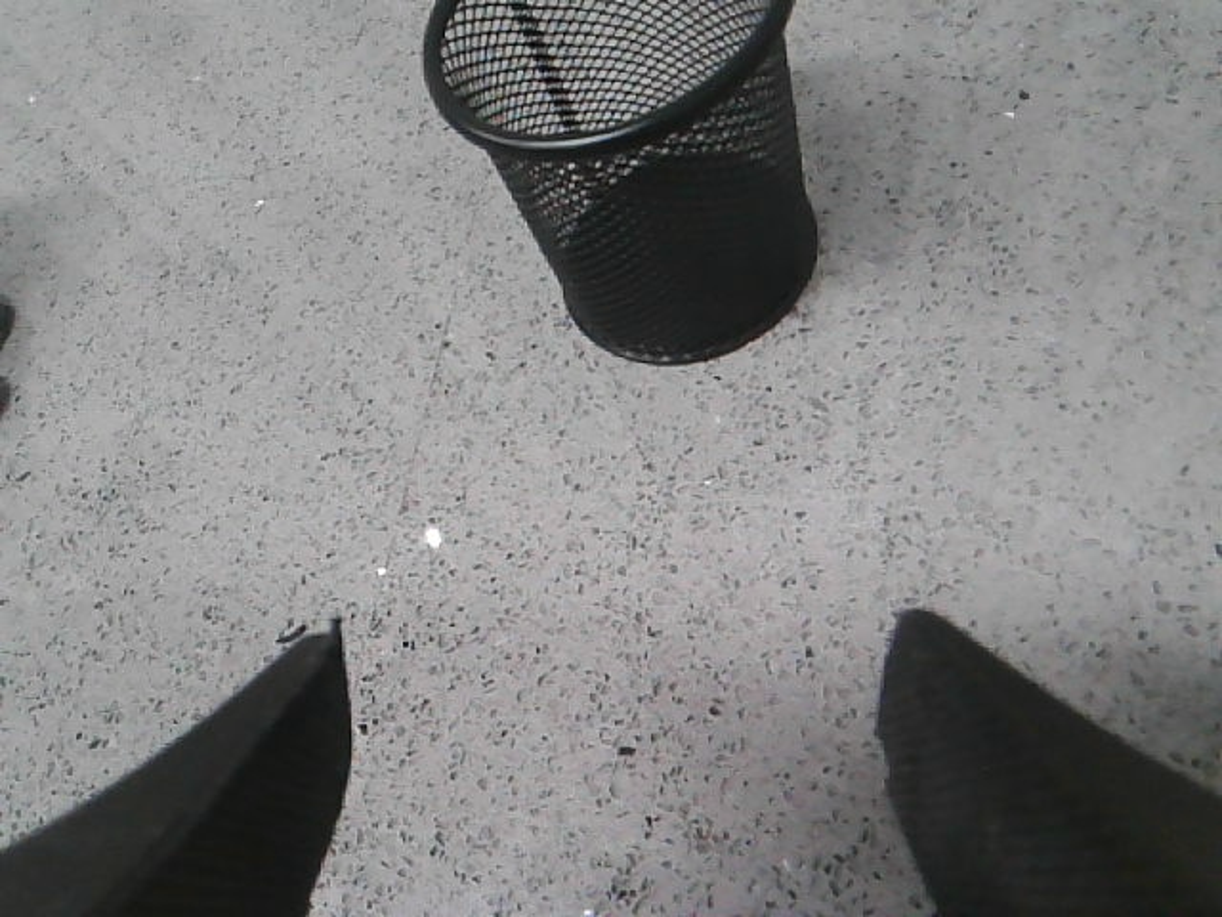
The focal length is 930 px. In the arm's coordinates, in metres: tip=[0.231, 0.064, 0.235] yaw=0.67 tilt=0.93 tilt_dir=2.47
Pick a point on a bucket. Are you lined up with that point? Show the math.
Bucket: at (631, 172)
Going straight down, the gripper lands at: (778, 824)
Offset right in the image ≈ -0.005 m
Offset up in the image ≈ 0.128 m
Image right, in the arm's axes = (cos(yaw), sin(yaw)) = (cos(0.67), sin(0.67)) = (0.784, 0.621)
Image up, in the arm's axes = (-sin(yaw), cos(yaw)) = (-0.621, 0.784)
Move = offset right * image right + offset up * image up = -0.005 * (0.784, 0.621) + 0.128 * (-0.621, 0.784) = (-0.083, 0.097) m
New position = tip + move = (0.231, 0.064) + (-0.083, 0.097) = (0.148, 0.161) m
Distance to move = sqrt((-0.083)^2 + 0.097^2) = 0.128 m
Lined up (within 0.02 m)? 0.128 >= 0.02, so no
